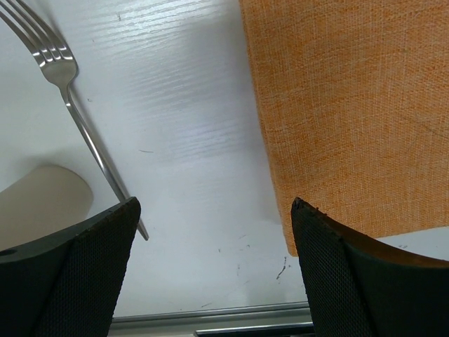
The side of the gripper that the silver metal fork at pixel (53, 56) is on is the left.
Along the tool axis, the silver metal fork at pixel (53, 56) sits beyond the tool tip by 9.6 cm.
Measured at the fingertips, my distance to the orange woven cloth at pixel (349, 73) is 11.8 cm.
